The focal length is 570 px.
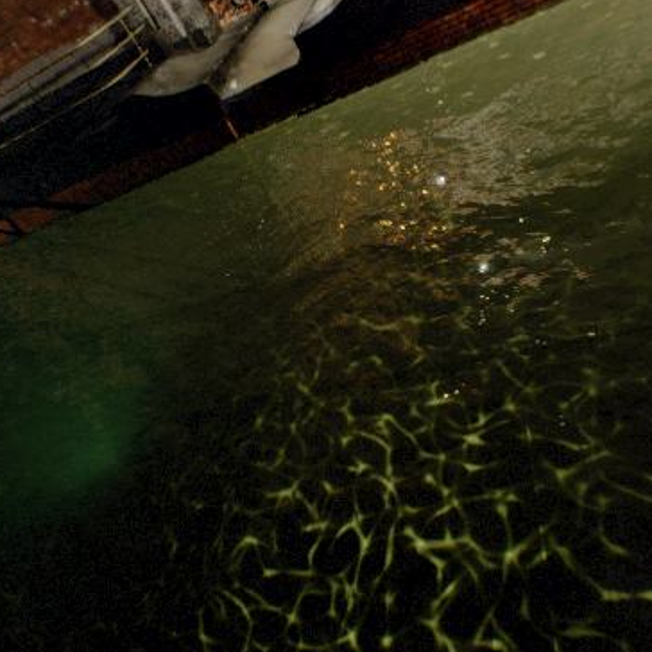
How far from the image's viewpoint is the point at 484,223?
9.99 metres

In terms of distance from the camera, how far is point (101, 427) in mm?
12596

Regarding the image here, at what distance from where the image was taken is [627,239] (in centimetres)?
896

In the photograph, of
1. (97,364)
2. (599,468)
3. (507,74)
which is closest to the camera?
(599,468)

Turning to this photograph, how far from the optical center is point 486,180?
9.53 m

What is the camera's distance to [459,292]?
991 centimetres

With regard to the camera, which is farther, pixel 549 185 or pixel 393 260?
pixel 393 260

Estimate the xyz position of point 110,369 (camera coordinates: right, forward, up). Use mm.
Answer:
(-5173, 13524, -1009)

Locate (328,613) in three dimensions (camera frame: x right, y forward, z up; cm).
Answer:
(1, 772, -365)

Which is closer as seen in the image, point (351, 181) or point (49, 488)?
point (351, 181)

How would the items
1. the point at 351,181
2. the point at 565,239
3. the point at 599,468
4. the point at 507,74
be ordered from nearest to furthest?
the point at 599,468 < the point at 507,74 < the point at 565,239 < the point at 351,181

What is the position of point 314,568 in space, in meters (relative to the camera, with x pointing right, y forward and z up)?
(-0.19, 8.25, -3.31)

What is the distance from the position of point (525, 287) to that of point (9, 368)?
1274 centimetres

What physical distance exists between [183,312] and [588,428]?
840 cm

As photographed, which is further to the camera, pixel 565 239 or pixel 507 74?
pixel 565 239

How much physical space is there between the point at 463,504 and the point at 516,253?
4.24m

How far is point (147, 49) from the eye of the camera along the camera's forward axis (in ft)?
33.9

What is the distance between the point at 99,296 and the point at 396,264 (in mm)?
7034

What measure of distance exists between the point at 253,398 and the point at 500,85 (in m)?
6.80

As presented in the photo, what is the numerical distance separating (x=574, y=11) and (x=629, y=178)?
2.81m

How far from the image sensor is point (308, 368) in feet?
35.2

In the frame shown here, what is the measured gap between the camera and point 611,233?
9.11 metres

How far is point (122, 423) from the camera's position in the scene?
1232cm
